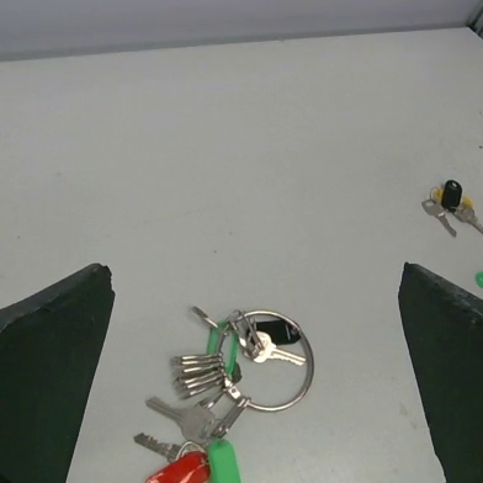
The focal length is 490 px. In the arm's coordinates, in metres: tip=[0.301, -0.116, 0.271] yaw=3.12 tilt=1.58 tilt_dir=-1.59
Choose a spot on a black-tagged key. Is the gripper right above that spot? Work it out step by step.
Black-tagged key: at (282, 332)
Spot straight below the gripper: (176, 462)
Gap right in the picture ≈ 0.079 m
Gap up in the picture ≈ 0.110 m
Picture right, in the arm's axes = (cos(yaw), sin(yaw)) = (cos(3.12), sin(3.12)) = (-1.000, 0.022)
Picture up, in the arm's axes = (-sin(yaw), cos(yaw)) = (-0.022, -1.000)
Move = gap right · picture right + gap up · picture up = 0.079 · (-1.000, 0.022) + 0.110 · (-0.022, -1.000) = (-0.081, -0.108) m
Target = tip + move = (0.301, -0.116) + (-0.081, -0.108) = (0.220, -0.224) m
Distance to move = √((-0.081)² + (-0.108)²) = 0.135 m
Lined up (within 0.02 m)? 0.135 ≥ 0.02, so no
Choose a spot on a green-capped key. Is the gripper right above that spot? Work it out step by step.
Green-capped key: at (224, 473)
Spot straight below the gripper: (176, 462)
Gap right in the picture ≈ 0.034 m
Gap up in the picture ≈ -0.006 m
Picture right, in the arm's axes = (cos(yaw), sin(yaw)) = (cos(3.12), sin(3.12)) = (-1.000, 0.022)
Picture up, in the arm's axes = (-sin(yaw), cos(yaw)) = (-0.022, -1.000)
Move = gap right · picture right + gap up · picture up = 0.034 · (-1.000, 0.022) + (-0.006) · (-0.022, -1.000) = (-0.034, 0.007) m
Target = tip + move = (0.301, -0.116) + (-0.034, 0.007) = (0.267, -0.109) m
Distance to move = √((-0.034)² + 0.007²) = 0.035 m
Lined up (within 0.02 m)? 0.035 ≥ 0.02, so no
